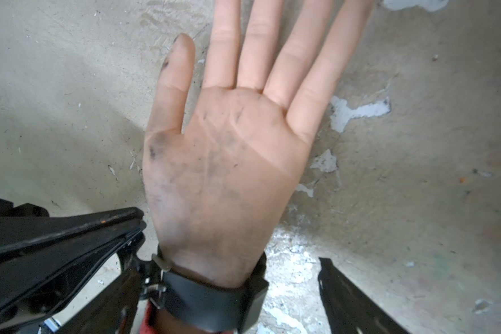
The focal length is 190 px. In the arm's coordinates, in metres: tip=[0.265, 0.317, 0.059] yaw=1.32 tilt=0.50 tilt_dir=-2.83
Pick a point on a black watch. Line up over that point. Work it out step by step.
Black watch: pixel (216, 309)
Where the gripper would land: (230, 277)
Error right in the picture: about -0.004 m
Error up in the picture: about -0.012 m
Picture right, in the arm's axes = (cos(yaw), sin(yaw)) = (cos(1.32), sin(1.32)) = (0.248, 0.969)
Picture up, in the arm's axes = (-sin(yaw), cos(yaw)) = (-0.969, 0.248)
Move = error right * picture right + error up * picture up = -0.004 * (0.248, 0.969) + (-0.012) * (-0.969, 0.248) = (0.011, -0.007) m
Goal = tip + move = (0.265, 0.317) + (0.011, -0.007) = (0.276, 0.310) m
Distance to move = sqrt(0.011^2 + (-0.007)^2) = 0.013 m
Lined up before moving (within 0.02 m)? 0.013 < 0.02, so yes
